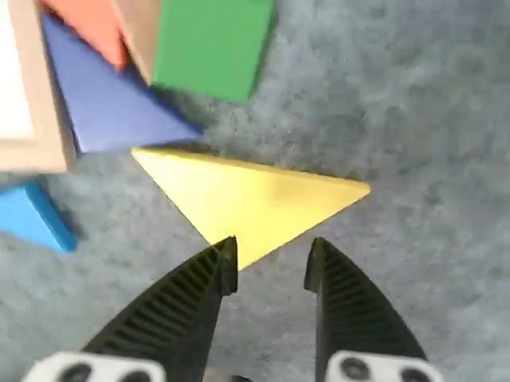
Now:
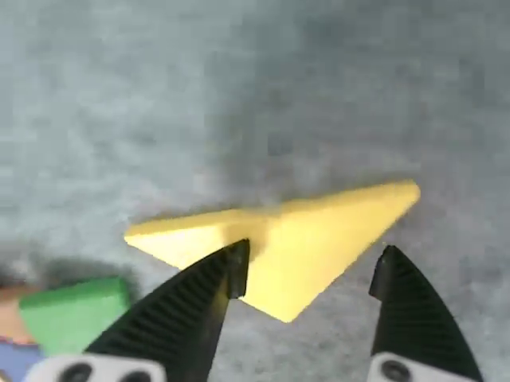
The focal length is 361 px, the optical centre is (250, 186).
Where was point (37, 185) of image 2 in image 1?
out of view
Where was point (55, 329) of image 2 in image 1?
[193, 22]
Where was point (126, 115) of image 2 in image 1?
out of view
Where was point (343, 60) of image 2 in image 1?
out of view
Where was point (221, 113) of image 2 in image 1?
out of view
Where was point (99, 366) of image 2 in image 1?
on the gripper
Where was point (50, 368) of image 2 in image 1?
on the gripper
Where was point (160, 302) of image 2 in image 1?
on the gripper
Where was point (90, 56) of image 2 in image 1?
out of view
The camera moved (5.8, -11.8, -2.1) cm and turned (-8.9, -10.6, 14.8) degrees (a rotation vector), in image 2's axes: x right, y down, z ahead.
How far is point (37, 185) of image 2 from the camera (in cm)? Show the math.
In image 1: out of view, so can't triangulate
Depth ~ 11.2 cm
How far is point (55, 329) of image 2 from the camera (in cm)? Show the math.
In image 1: (193, 22)
Lens distortion: small
Corrected for the turn = (193, 22) rotated by (8.9, 10.6, -14.8) degrees = (208, -33)
Disparity in y = -33 - 329 = -362 px
Pixels from centre = -33 - 186 = -219 px
Depth = (focal length * move down - pixels from centre * move ahead) / disparity = (361 * (-11.8) - (-219) * (-2.1)) / (-362) = (-4259.8 - 459.9) / (-362) = -4719.7 / (-362) = 13.0 cm
